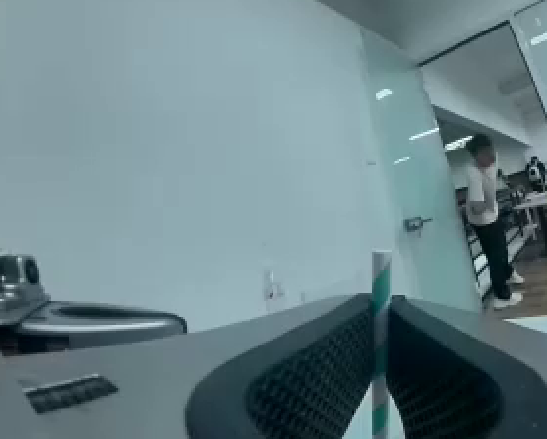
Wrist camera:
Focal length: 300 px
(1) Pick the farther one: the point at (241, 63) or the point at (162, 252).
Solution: the point at (241, 63)
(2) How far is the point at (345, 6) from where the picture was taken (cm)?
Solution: 197cm
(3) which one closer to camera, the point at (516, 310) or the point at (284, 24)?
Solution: the point at (284, 24)
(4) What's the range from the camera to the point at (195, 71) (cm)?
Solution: 110cm
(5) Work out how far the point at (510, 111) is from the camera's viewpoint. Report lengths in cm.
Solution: 280cm
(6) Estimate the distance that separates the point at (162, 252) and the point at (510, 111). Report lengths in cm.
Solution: 404cm
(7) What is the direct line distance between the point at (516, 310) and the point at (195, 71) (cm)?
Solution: 266cm
